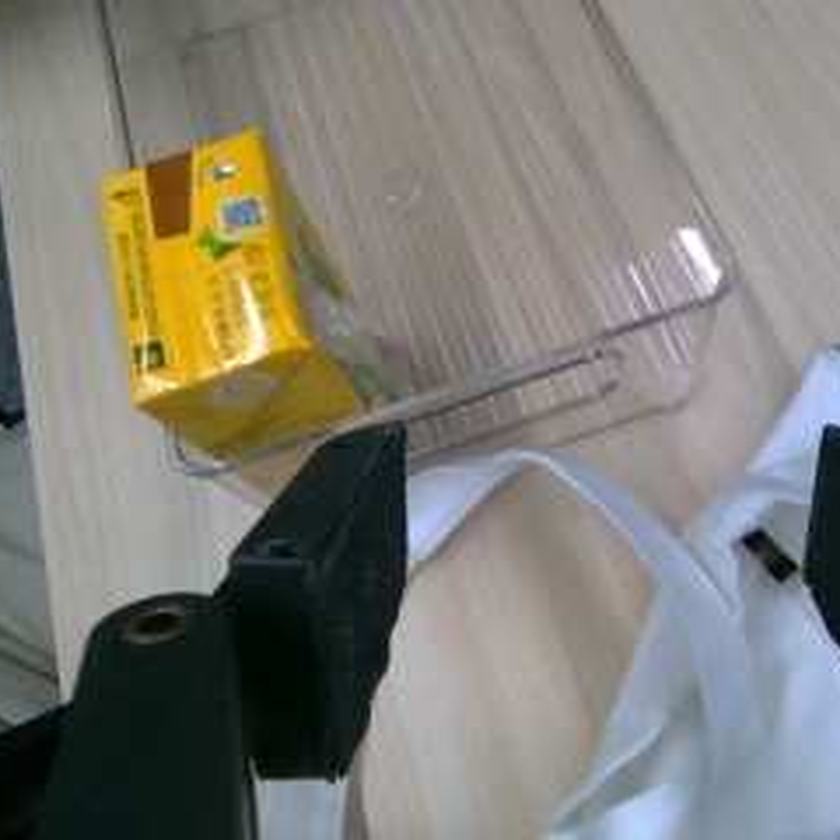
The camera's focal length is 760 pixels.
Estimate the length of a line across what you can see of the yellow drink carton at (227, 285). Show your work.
Real size ~ 7.1 cm
Edge pixels: (184, 155), (278, 437)
Size in the image = sqrt((278 - 184)**2 + (437 - 155)**2) = 297 px
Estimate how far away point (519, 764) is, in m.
0.23
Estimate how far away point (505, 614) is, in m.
0.25
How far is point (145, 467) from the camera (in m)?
0.28
